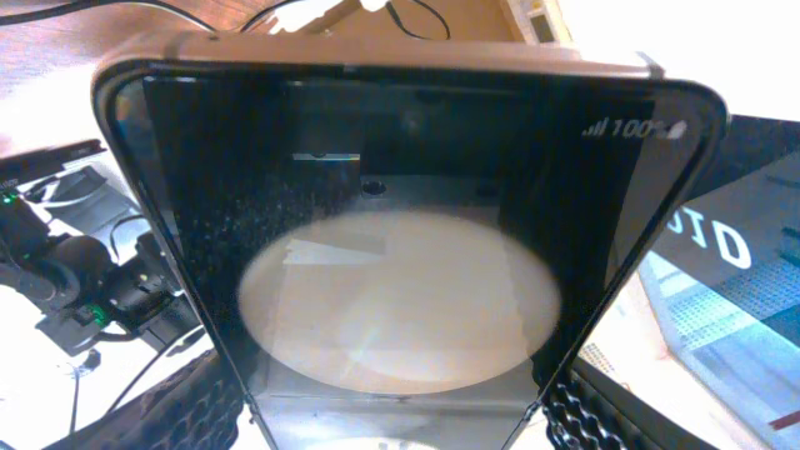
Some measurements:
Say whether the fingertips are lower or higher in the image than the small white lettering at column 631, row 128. lower
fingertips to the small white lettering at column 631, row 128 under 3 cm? no
